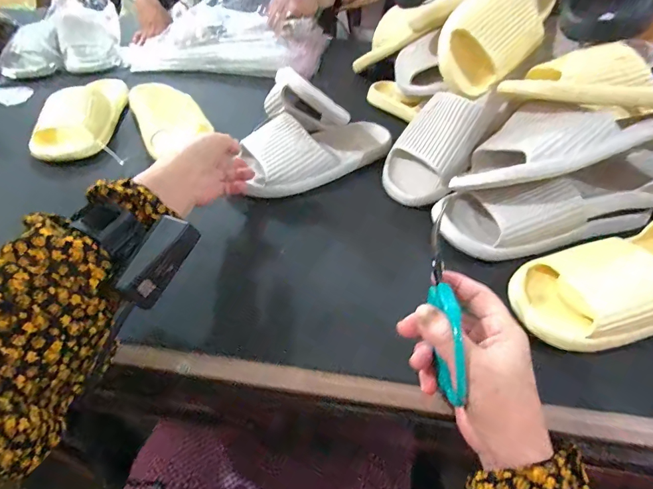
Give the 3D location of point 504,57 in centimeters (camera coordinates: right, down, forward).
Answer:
(21.9, -23.0, 45.9)

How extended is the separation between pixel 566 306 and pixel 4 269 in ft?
1.474

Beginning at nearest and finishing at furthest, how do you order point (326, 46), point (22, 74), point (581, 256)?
point (581, 256) → point (22, 74) → point (326, 46)

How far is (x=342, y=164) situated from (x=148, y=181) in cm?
27.5

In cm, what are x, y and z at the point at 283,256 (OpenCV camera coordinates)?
(-5.3, 1.4, 46.5)

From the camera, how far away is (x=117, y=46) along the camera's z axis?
81.5 centimetres

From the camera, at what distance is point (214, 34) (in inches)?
31.88

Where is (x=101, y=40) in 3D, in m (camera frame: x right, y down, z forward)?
(-0.477, -0.435, 0.792)

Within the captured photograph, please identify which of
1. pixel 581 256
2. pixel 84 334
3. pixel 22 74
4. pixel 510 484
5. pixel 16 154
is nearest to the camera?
pixel 510 484

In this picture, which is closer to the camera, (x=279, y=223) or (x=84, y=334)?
(x=84, y=334)

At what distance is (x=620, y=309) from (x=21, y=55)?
1.052m

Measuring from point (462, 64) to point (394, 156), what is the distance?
0.139 metres

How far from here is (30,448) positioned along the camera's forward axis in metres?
0.222

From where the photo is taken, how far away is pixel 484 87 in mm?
469

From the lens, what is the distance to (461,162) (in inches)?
18.46

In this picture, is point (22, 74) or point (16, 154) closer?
point (16, 154)

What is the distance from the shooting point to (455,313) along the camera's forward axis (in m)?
0.264

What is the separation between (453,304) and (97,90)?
648 millimetres

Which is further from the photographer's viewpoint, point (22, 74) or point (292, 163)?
point (22, 74)

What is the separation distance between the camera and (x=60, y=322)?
9.69 inches

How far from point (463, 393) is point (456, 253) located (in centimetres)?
19.8

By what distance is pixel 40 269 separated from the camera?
0.245 meters

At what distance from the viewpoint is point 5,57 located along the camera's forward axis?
2.403 feet
